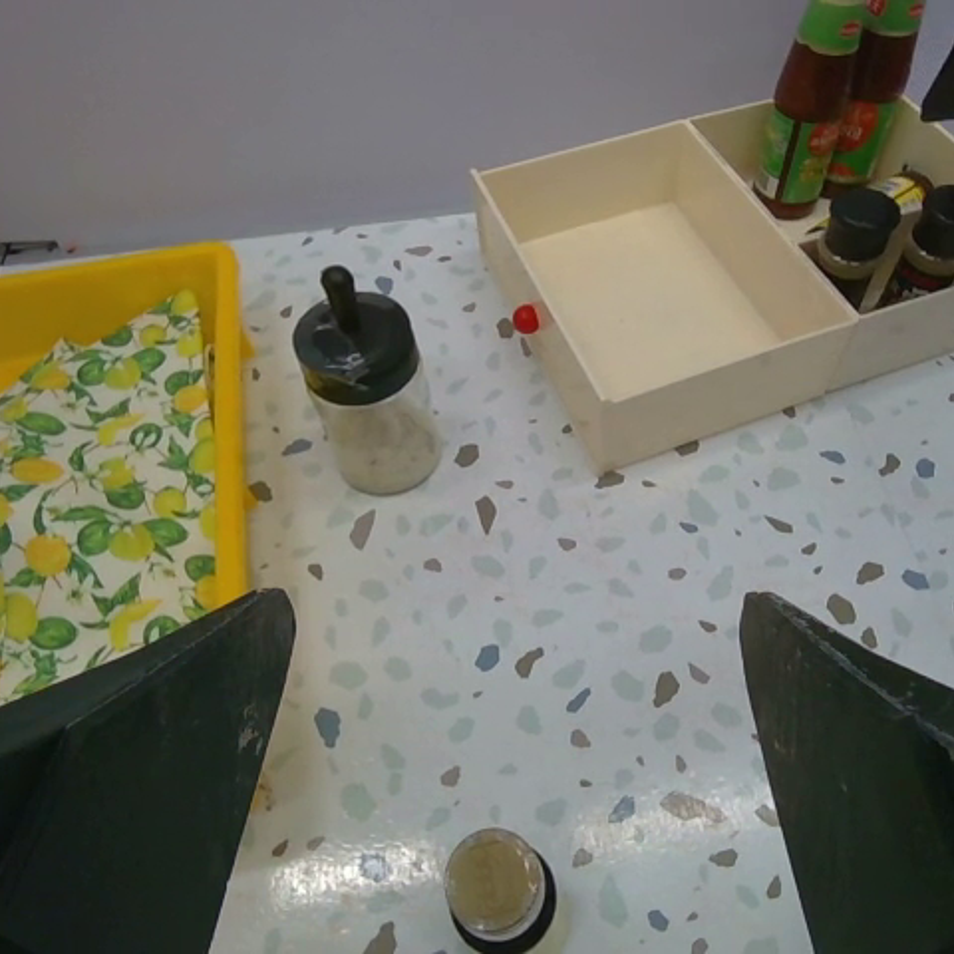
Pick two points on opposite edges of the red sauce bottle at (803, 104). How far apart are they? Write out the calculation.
Physical size ≈ 4.7 cm
Edges: (775, 97), (841, 114)
Size in the image = √((841 − 775)² + (114 − 97)²) = 68 px
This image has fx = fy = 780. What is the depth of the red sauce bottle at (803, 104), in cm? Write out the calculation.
Depth = focal length × physical size ÷ size in the image = 780 × 4.7 ÷ 68 = 53.9 cm
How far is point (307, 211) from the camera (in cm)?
64.0
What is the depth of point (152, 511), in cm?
43.4
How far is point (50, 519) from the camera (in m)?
0.41
